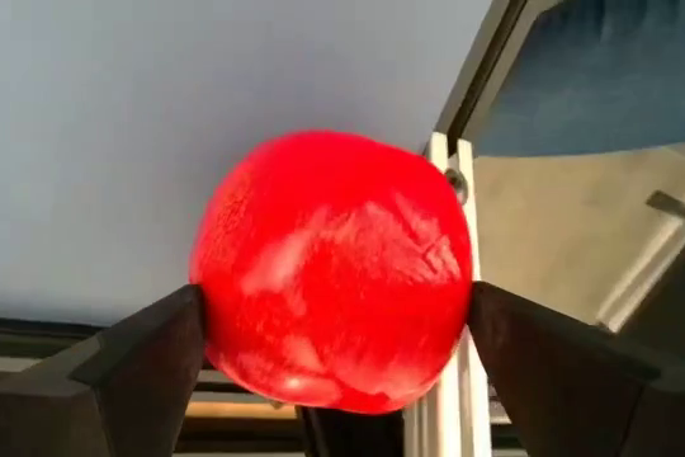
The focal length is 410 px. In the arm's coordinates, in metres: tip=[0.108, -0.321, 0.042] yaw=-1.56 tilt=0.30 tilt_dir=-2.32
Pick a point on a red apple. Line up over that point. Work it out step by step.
Red apple: at (332, 269)
Where the gripper would land: (335, 303)
Offset right in the picture ≈ -0.004 m
Offset up in the picture ≈ 0.019 m
Picture right, in the arm's axes = (cos(yaw), sin(yaw)) = (cos(-1.56), sin(-1.56)) = (0.011, -1.000)
Picture up, in the arm's axes = (-sin(yaw), cos(yaw)) = (1.000, 0.011)
Move = offset right · picture right + offset up · picture up = -0.004 · (0.011, -1.000) + 0.019 · (1.000, 0.011) = (0.019, 0.004) m
Target = tip + move = (0.108, -0.321) + (0.019, 0.004) = (0.127, -0.317) m
Distance to move = √(0.019² + 0.004²) = 0.019 m
Lined up to begin with (within 0.02 m)? 0.019 < 0.02, so yes
